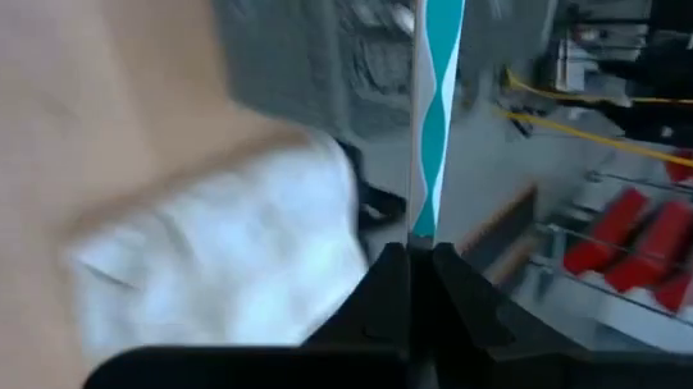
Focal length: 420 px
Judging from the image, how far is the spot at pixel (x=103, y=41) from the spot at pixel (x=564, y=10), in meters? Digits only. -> 2.783
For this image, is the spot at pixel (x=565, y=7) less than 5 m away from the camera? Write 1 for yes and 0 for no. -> 1
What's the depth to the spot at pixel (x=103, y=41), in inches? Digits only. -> 9.9
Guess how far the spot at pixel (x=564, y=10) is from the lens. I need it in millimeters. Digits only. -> 2392
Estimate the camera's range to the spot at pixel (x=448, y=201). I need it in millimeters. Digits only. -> 2106
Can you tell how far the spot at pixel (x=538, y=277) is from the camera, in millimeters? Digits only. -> 3455
